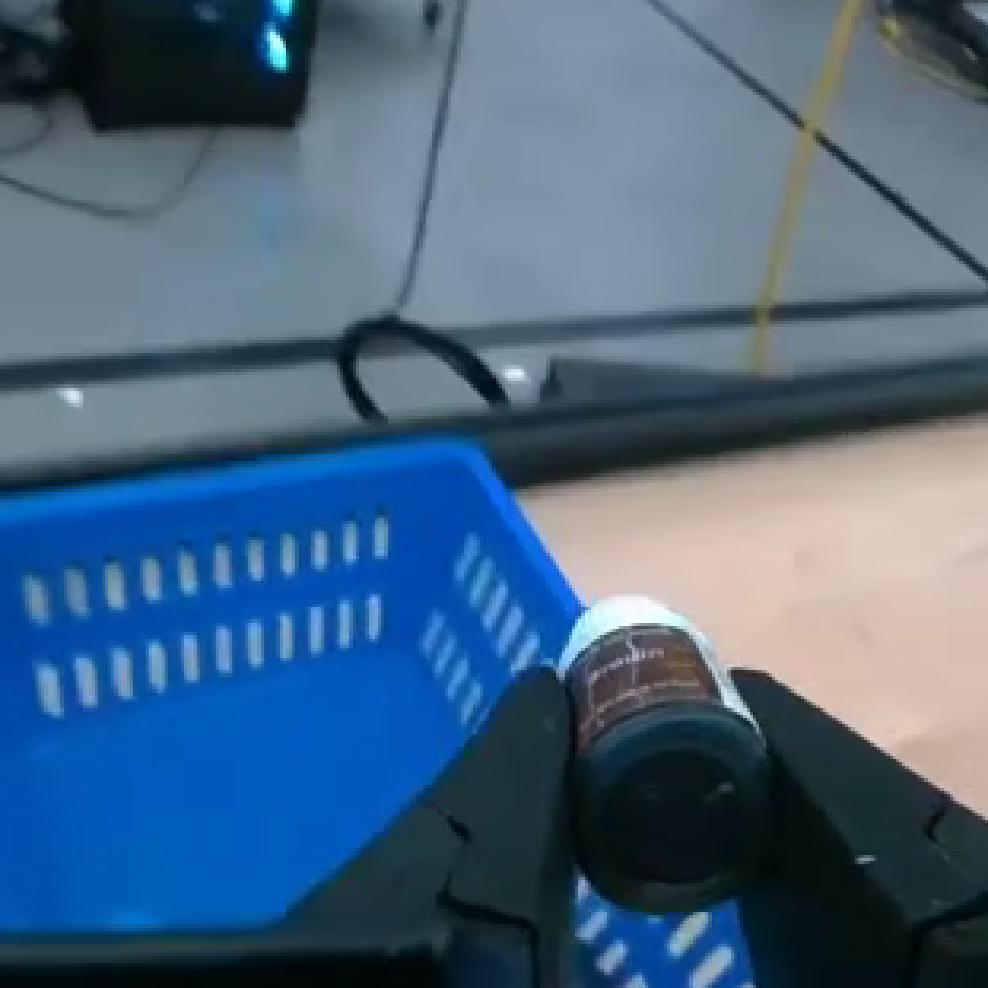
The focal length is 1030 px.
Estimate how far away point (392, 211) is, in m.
2.109
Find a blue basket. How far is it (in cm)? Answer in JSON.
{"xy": [217, 649], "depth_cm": 22.3}
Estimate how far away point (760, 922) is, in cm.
8.7
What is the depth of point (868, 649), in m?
0.299
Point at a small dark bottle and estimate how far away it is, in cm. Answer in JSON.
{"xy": [671, 741], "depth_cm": 8.0}
